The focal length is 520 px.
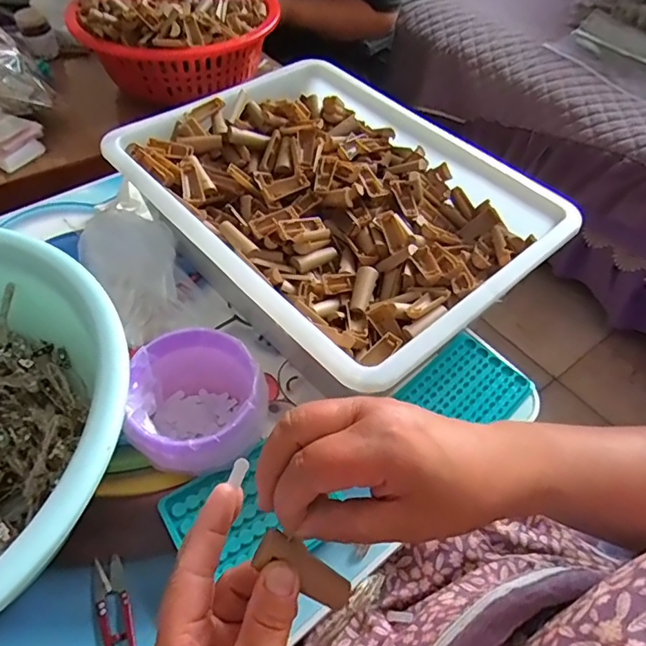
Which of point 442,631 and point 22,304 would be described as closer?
point 442,631

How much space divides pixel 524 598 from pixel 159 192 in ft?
1.498

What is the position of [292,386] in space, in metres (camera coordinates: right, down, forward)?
(-0.031, 0.065, 0.527)

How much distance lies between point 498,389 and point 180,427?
1.030 ft

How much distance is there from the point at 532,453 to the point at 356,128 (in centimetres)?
47.0

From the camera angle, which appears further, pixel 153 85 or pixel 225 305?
pixel 153 85

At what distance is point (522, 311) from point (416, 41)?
2.334 ft

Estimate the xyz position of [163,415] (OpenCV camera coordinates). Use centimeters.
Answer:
(-14.7, 8.5, 48.2)

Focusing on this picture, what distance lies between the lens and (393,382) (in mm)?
395

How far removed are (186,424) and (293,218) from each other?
230 mm

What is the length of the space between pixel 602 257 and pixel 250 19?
87.9 centimetres

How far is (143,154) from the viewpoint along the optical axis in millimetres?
545

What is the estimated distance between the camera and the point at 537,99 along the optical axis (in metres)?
1.113

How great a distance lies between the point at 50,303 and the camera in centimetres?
45.9

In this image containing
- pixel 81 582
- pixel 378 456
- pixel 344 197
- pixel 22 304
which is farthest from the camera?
pixel 344 197

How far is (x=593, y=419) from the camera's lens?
44.01 inches

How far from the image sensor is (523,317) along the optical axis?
1234mm

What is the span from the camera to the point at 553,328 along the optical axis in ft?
3.992

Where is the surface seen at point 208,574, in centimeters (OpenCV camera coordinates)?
(-5.7, 12.5, 25.8)

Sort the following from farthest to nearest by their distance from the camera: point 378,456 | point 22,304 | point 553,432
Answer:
point 22,304 > point 553,432 > point 378,456

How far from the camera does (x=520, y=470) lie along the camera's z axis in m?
0.270

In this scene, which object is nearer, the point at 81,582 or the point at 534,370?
the point at 81,582

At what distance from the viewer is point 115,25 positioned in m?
0.735
